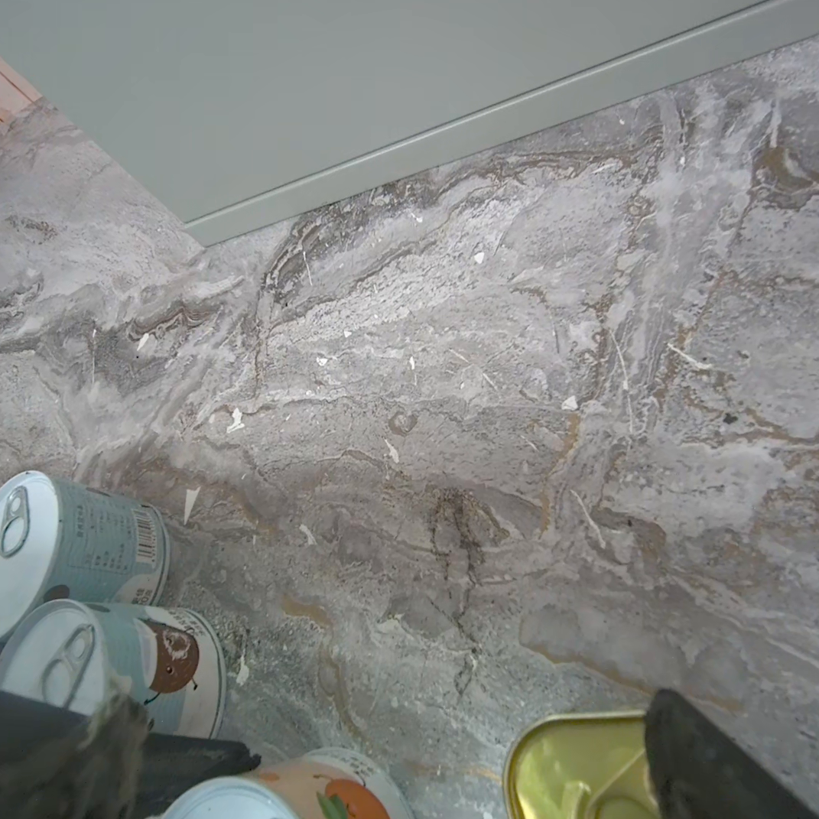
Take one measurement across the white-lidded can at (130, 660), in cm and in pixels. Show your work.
Actual size ≈ 9.1 cm
Opposite edges: (14, 630), (225, 685)
Apparent size = √((225 - 14)² + (685 - 630)²) = 218 px
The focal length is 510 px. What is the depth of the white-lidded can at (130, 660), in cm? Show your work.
Distance from the camera = focal length × actual size / apparent size = 510 × 9.1 / 218 = 21.3 cm
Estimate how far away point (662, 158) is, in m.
0.23
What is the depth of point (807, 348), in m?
0.18
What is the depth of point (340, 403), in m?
0.26
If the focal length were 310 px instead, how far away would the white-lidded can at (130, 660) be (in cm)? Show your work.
Distance from the camera = focal length × actual size / apparent size = 310 × 9.1 / 218 = 12.9 cm
